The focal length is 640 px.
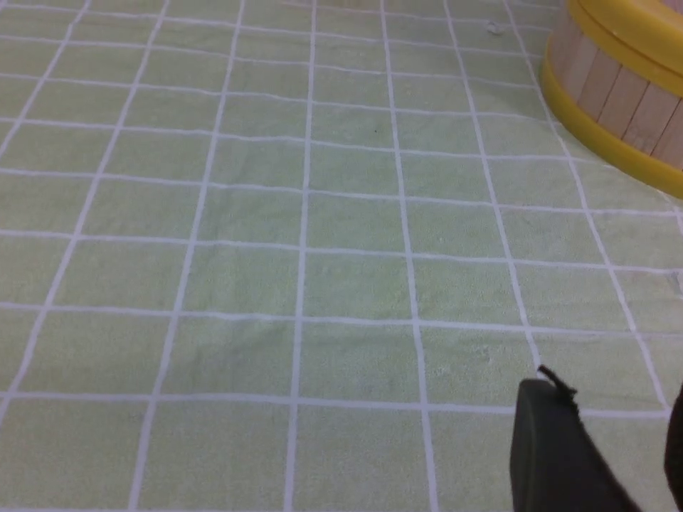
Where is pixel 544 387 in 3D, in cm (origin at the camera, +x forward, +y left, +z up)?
(10.8, -3.5, -2.2)

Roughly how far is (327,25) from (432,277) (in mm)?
232

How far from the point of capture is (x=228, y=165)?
32.2cm

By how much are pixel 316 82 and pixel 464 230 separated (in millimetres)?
143

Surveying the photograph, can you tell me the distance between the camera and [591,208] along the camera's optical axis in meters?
0.326

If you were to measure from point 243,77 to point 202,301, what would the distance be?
0.567ft

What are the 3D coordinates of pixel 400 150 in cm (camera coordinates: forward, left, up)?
(34.5, -3.2, 5.7)

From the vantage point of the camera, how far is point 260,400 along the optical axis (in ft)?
0.756

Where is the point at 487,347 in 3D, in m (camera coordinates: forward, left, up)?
(0.256, -0.059, -0.037)

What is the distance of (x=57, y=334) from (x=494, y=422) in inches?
6.46

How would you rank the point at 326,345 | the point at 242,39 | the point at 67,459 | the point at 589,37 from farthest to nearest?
1. the point at 242,39
2. the point at 589,37
3. the point at 326,345
4. the point at 67,459

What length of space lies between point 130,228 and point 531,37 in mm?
314

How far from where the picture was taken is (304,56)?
1.332ft

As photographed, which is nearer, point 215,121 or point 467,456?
point 467,456

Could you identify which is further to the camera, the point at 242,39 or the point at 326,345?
the point at 242,39

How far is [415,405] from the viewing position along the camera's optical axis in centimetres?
23.4

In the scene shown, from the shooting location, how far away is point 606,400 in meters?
0.244

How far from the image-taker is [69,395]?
0.225 meters

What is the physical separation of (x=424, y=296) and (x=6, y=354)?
0.525ft

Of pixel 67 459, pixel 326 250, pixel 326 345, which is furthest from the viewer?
pixel 326 250

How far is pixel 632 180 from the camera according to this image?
346 mm

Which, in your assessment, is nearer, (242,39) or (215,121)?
(215,121)

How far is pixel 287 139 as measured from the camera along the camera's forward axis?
34.3cm
